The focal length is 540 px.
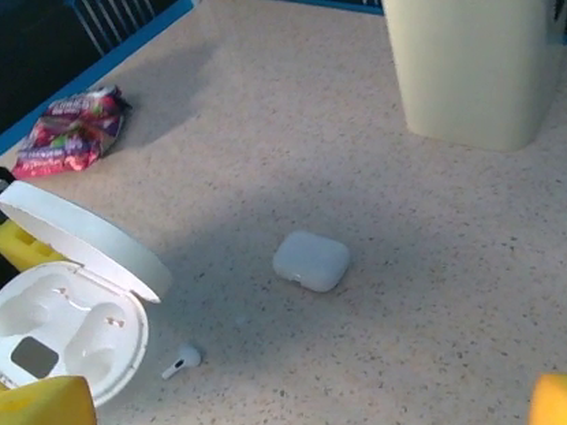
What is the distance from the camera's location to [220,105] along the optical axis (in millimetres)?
632

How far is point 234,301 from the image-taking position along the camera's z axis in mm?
439

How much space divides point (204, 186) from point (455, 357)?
29.8 centimetres

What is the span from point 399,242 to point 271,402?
159mm

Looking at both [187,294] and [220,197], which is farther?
[220,197]

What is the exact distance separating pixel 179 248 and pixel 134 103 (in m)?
0.279

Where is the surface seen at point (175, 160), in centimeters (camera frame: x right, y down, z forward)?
(-11.7, -5.7, 58.7)

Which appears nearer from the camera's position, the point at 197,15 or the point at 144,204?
the point at 144,204

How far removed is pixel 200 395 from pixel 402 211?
218 mm

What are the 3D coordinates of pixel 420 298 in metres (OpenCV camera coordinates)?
(0.101, 0.063, 0.391)

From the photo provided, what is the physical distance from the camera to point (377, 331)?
1.261ft

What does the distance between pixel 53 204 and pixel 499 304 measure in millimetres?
317

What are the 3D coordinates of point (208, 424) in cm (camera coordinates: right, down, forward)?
(-5.2, 14.7, 37.5)

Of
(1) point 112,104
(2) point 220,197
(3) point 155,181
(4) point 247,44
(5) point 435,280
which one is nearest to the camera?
(5) point 435,280

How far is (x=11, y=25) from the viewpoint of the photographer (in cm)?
71.7

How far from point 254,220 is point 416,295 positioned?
0.168 m

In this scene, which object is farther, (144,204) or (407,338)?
(144,204)

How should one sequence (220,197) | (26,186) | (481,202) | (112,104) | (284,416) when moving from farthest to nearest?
1. (112,104)
2. (220,197)
3. (481,202)
4. (284,416)
5. (26,186)

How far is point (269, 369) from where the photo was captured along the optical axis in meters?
0.389

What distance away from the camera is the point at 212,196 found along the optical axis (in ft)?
1.740

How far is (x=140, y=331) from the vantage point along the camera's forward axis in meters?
0.160

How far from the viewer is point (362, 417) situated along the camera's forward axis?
1.138ft

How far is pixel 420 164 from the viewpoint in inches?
18.90
